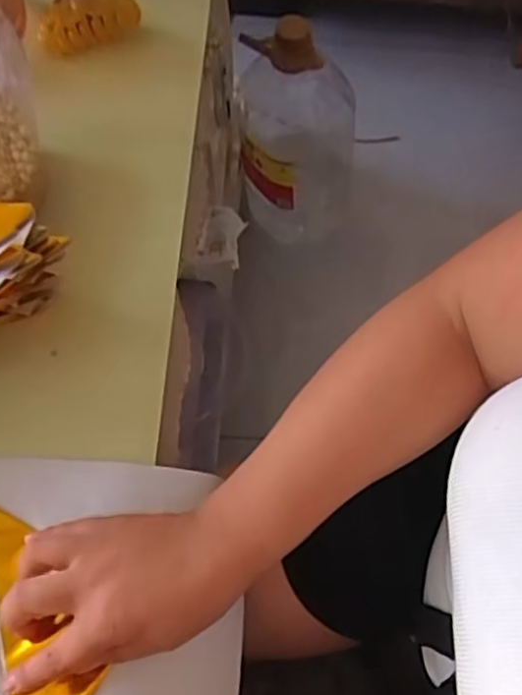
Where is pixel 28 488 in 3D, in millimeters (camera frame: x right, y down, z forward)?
(-153, 98, 473)

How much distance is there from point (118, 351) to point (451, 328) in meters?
0.252

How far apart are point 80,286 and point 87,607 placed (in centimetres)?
24.9

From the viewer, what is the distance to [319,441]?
0.411 m

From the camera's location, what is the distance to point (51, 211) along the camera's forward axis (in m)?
0.563

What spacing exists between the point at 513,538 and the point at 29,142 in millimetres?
451

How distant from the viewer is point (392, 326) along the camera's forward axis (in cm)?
41.4

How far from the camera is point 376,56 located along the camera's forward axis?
1.358m

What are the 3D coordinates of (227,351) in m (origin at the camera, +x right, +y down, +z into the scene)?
(-0.039, 0.011, 0.915)

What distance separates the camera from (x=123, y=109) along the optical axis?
61.8cm

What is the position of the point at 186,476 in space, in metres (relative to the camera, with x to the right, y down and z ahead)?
(-0.050, 0.091, 0.474)

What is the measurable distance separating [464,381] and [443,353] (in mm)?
22

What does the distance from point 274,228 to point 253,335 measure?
0.823ft

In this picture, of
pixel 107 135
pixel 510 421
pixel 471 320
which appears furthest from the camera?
pixel 107 135

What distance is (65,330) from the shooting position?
1.731ft

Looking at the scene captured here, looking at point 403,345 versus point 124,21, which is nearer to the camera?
point 403,345

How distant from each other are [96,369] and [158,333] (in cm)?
5.2

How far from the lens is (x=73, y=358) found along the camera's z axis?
52.6cm

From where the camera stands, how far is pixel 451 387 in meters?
0.404

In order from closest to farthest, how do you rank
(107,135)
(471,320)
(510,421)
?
(510,421)
(471,320)
(107,135)

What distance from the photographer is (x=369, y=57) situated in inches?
53.46
